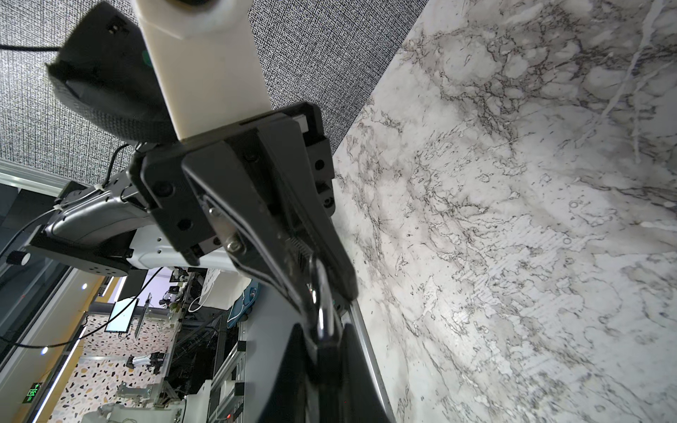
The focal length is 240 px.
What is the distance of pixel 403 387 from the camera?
0.931ft

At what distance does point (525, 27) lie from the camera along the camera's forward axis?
11.44 inches

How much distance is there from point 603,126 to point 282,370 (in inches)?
12.07

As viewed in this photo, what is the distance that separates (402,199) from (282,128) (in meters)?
0.304

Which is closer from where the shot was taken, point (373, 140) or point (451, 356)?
point (451, 356)

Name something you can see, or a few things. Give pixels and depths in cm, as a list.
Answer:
- held padlock (322, 293): 7.4 cm

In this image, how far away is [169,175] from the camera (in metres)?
0.103

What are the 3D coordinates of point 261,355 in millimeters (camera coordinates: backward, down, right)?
(-628, 380, -179)

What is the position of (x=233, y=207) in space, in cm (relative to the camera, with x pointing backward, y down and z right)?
(-8.8, 0.1, -3.5)

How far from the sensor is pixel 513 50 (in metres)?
0.295

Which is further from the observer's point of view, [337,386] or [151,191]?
[151,191]

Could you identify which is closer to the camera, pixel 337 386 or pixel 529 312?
pixel 337 386

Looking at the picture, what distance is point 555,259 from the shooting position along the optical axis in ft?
0.672

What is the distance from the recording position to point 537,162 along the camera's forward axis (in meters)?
0.238

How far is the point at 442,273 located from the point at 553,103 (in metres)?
0.203

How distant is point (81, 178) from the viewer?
0.589 m

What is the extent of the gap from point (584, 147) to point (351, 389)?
11.19 inches

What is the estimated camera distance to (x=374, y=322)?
35.1 cm
